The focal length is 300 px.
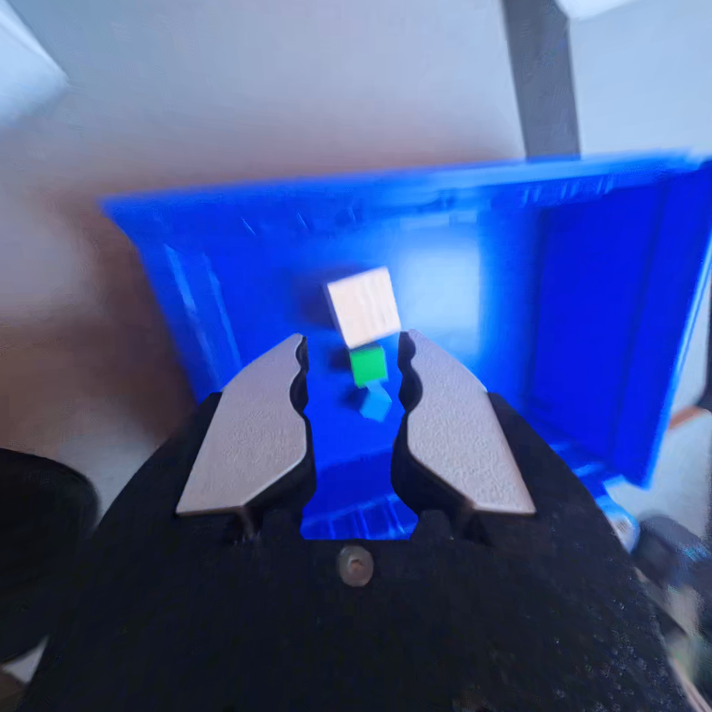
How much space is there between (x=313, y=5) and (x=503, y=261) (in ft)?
0.666

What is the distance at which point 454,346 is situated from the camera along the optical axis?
26.2 centimetres

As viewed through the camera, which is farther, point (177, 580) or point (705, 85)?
point (705, 85)

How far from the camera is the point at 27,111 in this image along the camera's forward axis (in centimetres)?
15.2

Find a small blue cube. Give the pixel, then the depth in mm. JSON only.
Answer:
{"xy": [375, 404], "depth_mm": 236}

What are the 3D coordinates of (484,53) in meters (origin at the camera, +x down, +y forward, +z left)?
(-0.196, 0.194, -0.083)

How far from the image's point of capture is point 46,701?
4.0cm

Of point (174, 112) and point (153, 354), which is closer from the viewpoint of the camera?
point (174, 112)

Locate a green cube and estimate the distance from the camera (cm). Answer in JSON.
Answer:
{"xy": [368, 365], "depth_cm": 21.8}

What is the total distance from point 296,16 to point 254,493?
0.786 ft

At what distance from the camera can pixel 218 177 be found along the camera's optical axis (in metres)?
0.182

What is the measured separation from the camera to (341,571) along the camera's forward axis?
0.050 metres

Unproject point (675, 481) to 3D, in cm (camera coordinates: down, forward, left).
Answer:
(17.0, 40.4, -43.3)

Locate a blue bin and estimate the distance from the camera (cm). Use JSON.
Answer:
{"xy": [577, 308], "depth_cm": 23.8}

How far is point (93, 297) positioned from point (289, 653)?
226 mm

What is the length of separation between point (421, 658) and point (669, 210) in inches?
9.88

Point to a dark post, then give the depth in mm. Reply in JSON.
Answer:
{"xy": [539, 77], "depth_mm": 207}

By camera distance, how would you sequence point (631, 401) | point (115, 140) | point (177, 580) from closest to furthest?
point (177, 580) → point (115, 140) → point (631, 401)

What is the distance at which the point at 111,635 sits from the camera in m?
0.045

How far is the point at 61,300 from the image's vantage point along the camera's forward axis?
0.183 m

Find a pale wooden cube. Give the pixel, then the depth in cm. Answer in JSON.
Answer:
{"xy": [364, 306], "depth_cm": 18.8}

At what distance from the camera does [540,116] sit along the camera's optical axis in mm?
217
